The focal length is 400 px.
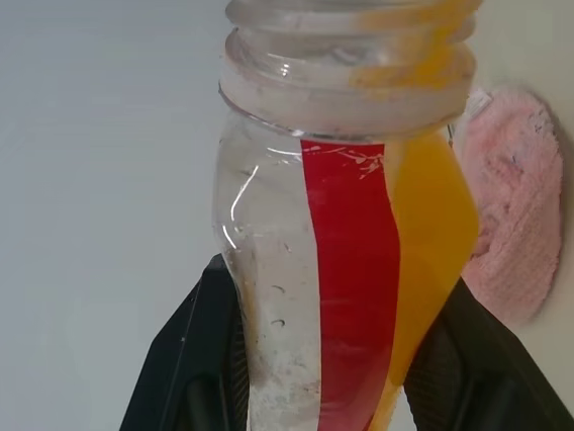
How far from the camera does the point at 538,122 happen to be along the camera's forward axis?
31.8 centimetres

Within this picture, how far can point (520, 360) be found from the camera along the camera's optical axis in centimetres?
6.3

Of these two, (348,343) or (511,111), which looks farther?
(511,111)

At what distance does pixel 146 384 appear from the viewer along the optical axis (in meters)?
0.060

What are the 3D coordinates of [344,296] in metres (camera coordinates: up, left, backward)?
(-0.013, -0.009, -0.063)

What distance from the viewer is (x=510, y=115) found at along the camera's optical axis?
35.1cm

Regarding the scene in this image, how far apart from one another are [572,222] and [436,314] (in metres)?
0.301

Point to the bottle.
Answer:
[432,231]

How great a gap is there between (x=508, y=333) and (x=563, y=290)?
29.7 centimetres

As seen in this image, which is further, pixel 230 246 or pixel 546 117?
pixel 546 117

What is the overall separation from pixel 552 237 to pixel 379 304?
29.5 cm

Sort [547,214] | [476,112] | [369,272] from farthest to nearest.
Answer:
[476,112]
[547,214]
[369,272]

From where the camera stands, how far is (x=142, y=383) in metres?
0.060

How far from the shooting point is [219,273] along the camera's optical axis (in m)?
0.077

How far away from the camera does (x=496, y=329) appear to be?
0.064m

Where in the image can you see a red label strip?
(350, 281)

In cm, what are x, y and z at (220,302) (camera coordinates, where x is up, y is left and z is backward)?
(-1.6, 1.2, -7.1)

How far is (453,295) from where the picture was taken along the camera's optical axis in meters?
0.068

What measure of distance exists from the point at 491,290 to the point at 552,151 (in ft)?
0.373
